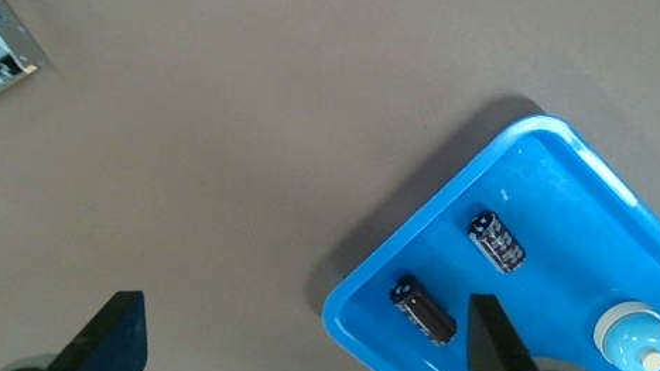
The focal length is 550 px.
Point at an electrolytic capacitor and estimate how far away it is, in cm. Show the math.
Location: (488, 230)
Edge pixels: (475, 217), (517, 267)
Span in the image = √((517 − 475)² + (267 − 217)²) = 65 px
Physical span ≈ 5.3 cm
Depth = focal length × physical span ÷ span in the image = 550 × 5.3 ÷ 65 = 44.8 cm
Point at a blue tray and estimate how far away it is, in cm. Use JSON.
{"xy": [601, 251], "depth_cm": 49.1}
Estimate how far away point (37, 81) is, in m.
0.42
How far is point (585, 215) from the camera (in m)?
0.48
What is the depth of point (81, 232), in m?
0.46
